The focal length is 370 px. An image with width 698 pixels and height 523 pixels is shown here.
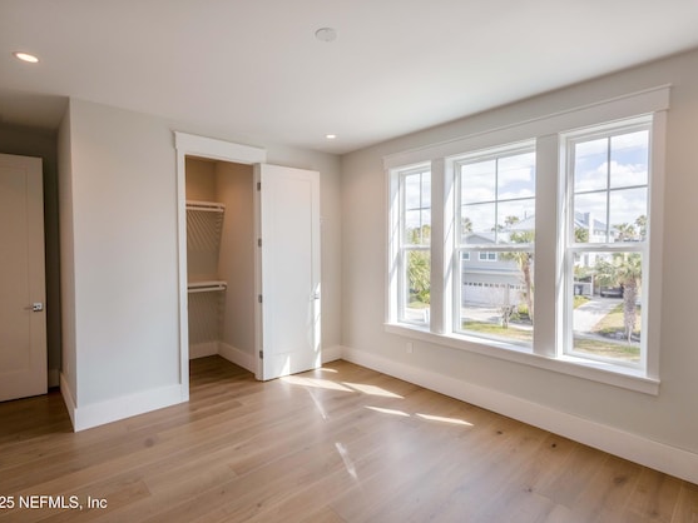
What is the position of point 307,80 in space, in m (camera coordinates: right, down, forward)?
(-0.29, -1.30, 2.67)

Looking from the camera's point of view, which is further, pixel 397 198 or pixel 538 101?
pixel 397 198

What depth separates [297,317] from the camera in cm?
438

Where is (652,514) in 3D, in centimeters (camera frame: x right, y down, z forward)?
(165, 138, 192)

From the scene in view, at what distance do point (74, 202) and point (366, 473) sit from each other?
119 inches

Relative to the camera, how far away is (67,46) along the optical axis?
2.27m

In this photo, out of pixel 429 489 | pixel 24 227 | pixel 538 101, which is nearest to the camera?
pixel 429 489

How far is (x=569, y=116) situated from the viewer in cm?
268

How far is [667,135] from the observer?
2243 millimetres

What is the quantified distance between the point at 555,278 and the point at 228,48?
2.79 meters

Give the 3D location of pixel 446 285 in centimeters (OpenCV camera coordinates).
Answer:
(99, 24, 365)

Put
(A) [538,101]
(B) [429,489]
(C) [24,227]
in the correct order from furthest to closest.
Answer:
1. (C) [24,227]
2. (A) [538,101]
3. (B) [429,489]

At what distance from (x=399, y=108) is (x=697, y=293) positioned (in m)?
2.51

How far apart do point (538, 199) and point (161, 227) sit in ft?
10.8

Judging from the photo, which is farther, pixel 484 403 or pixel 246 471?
pixel 484 403

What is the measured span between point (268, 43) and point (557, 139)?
2182 mm

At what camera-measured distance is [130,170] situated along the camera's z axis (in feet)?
10.9

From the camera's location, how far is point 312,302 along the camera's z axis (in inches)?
177

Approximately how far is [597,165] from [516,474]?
7.39ft

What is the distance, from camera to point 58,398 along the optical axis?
3828 mm

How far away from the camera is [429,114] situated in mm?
3320

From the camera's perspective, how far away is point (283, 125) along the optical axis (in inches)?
145

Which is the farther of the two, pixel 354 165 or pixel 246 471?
pixel 354 165
